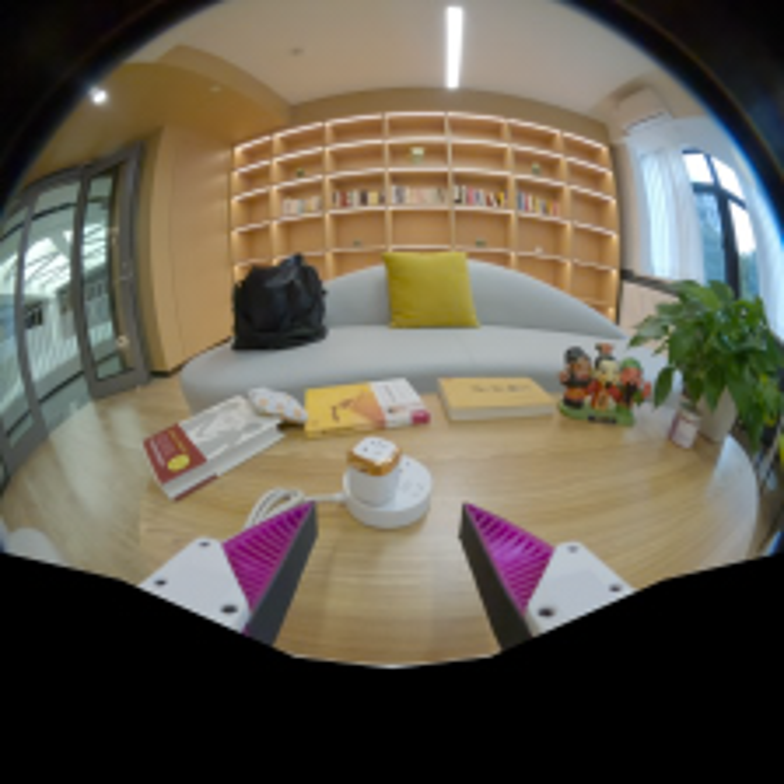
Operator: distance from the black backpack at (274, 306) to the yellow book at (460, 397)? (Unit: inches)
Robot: 30.0
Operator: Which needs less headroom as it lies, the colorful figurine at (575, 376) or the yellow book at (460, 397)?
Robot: yellow book
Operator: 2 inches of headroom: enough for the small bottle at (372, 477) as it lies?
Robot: No.
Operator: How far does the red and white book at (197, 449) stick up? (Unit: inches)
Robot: 1.6
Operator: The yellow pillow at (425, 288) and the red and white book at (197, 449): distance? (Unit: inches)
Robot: 45.0
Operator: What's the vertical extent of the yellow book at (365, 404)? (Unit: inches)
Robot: 0.8
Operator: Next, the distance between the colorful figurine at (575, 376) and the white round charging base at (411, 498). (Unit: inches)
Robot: 14.8
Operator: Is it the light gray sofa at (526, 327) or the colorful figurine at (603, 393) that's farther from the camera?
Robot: light gray sofa
